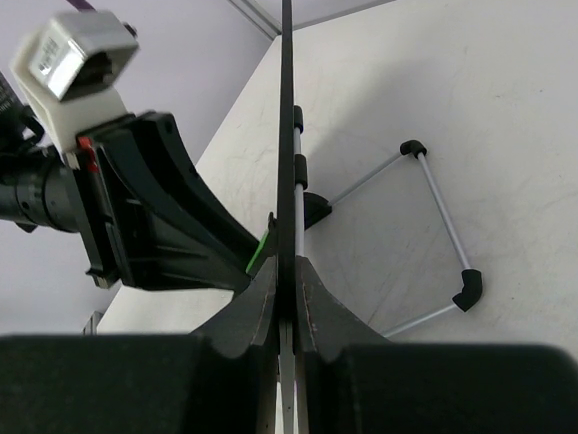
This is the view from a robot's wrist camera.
[request] In terms of distance to the camera, which is greater: the board at [287, 97] or point [548, 129]?
[reply] point [548, 129]
[request] Between point [464, 216] and point [143, 45], how much farther out is the latter?
[reply] 46.2 cm
[request] Compare the depth of point [547, 11] and point [72, 50]. Which is farther?
[reply] point [547, 11]
[request] Could you estimate how far point [209, 193] is from the camera?
[reply] 26.3 cm
[request] Estimate the distance between the camera and point [211, 242].
[reply] 23.6 cm
